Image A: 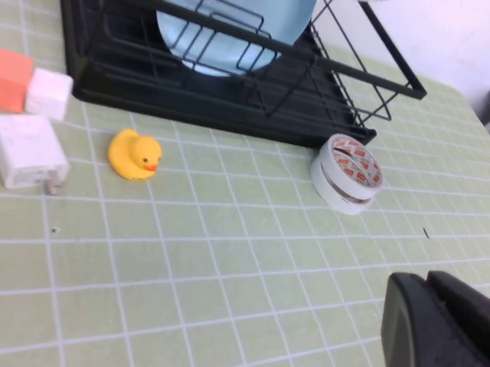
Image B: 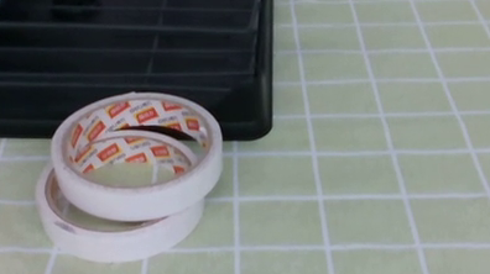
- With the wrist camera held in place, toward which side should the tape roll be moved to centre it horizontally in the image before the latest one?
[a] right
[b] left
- [b] left
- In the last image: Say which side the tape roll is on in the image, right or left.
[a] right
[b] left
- [b] left
